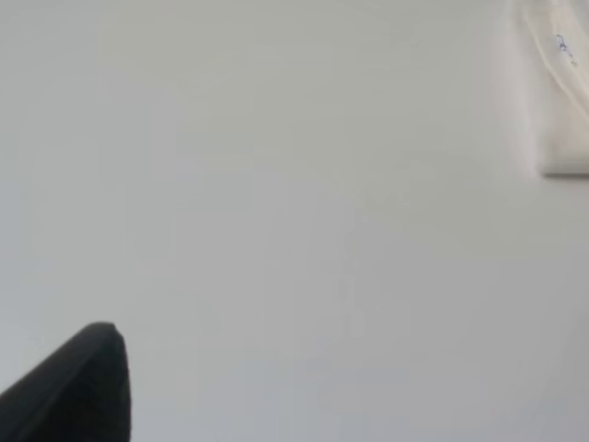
Am I, at my fingertips, closer than 0.3 m to the small printed label near (x=565, y=49)?
[1] No
[2] Yes
1
